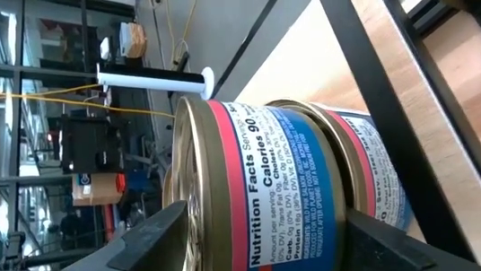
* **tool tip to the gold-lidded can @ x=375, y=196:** 0.041 m.
